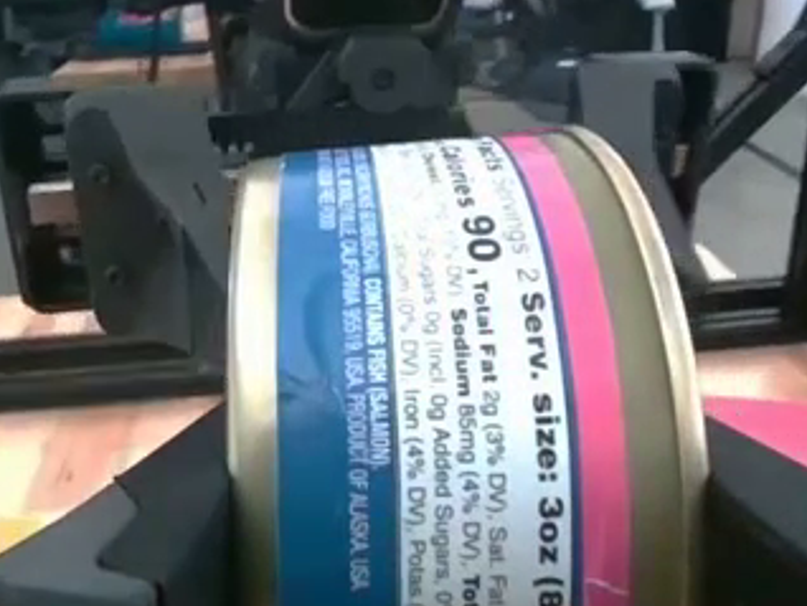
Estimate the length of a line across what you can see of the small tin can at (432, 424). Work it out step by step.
Physical size: about 4.4 cm
Edges: (232, 424), (701, 424)
Size in pixels = 701 - 232 = 469 px
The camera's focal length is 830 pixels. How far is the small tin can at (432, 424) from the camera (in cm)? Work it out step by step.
Distance from the camera = focal length * physical size / size in pixels = 830 * 4.4 / 469 = 7.8 cm
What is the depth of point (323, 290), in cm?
8.2
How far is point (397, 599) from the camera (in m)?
0.07
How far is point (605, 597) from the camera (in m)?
0.07
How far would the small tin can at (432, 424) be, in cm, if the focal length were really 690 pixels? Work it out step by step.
Distance from the camera = focal length * physical size / size in pixels = 690 * 4.4 / 469 = 6.5 cm
